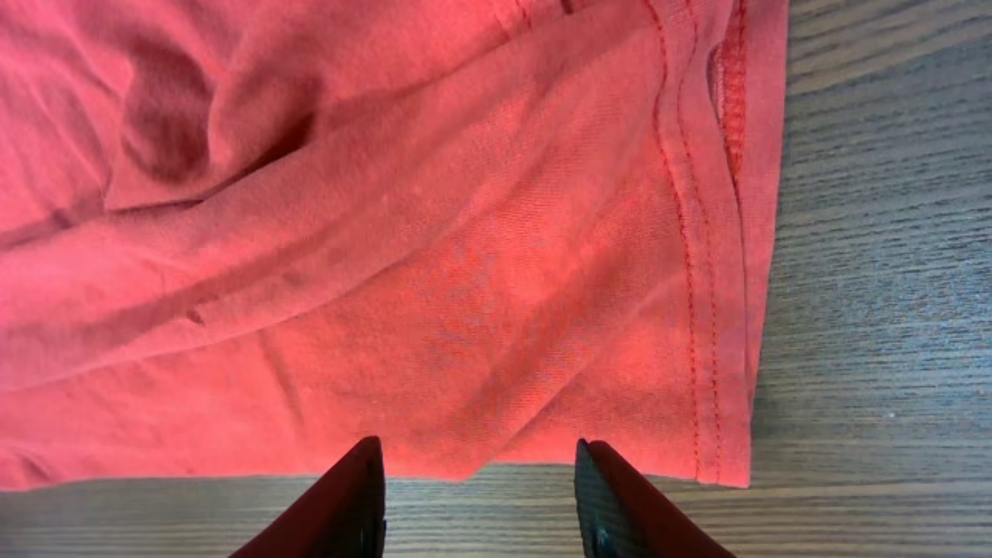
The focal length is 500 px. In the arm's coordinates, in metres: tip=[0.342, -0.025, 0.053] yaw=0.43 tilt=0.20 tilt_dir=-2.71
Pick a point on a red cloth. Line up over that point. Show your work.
Red cloth: at (388, 217)
Where the gripper would land: (534, 309)
Error right in the image ≈ -0.043 m
Error up in the image ≈ 0.026 m
Image right, in the arm's axes = (cos(yaw), sin(yaw)) = (cos(0.43), sin(0.43)) = (0.909, 0.417)
Image up, in the arm's axes = (-sin(yaw), cos(yaw)) = (-0.417, 0.909)
Move = error right · image right + error up · image up = -0.043 · (0.909, 0.417) + 0.026 · (-0.417, 0.909) = (-0.050, 0.006) m
Goal = tip + move = (0.342, -0.025) + (-0.050, 0.006) = (0.292, -0.019) m
Length of the move = √((-0.050)² + 0.006²) = 0.050 m
Lined up before moving (within 0.02 m)? 0.050 ≥ 0.02, so no
